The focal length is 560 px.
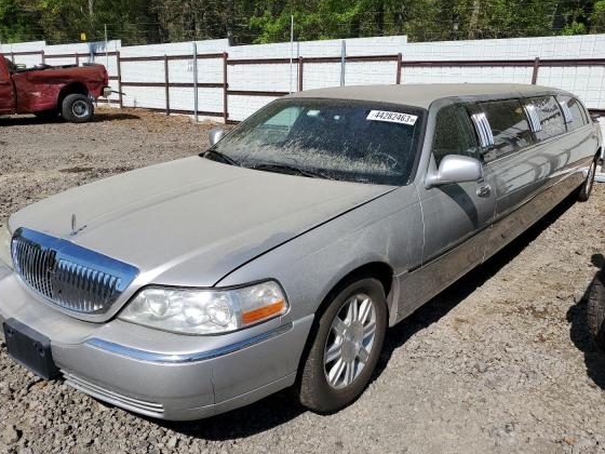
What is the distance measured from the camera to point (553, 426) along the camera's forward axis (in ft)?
9.04

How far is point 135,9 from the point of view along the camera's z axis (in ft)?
136

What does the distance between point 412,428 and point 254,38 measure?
33.9m

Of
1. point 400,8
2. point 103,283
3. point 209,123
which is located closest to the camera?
point 103,283

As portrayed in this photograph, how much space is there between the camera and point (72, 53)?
906 inches

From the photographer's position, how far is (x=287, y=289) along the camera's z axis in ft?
7.62

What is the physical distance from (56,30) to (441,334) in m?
48.7

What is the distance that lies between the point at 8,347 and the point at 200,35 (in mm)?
35324

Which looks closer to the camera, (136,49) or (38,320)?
(38,320)

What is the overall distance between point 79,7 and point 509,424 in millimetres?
44774

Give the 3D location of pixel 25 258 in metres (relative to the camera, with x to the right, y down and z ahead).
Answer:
(-1.34, 0.15, 2.69)

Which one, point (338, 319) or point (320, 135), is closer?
point (338, 319)

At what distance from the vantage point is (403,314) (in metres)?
3.18

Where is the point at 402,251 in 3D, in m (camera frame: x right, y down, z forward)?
(0.53, 0.13, 2.98)

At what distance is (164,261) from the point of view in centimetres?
229

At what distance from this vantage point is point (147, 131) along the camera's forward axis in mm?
14450

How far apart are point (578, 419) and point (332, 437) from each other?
1272 mm

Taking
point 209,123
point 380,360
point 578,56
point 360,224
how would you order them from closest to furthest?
point 360,224, point 380,360, point 578,56, point 209,123

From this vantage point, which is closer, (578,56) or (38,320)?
(38,320)

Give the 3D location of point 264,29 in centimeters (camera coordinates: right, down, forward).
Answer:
(-228, -1172, 3336)

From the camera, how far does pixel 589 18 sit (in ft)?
91.7

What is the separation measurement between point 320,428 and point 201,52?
52.2 ft

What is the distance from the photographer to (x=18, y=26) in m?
46.7
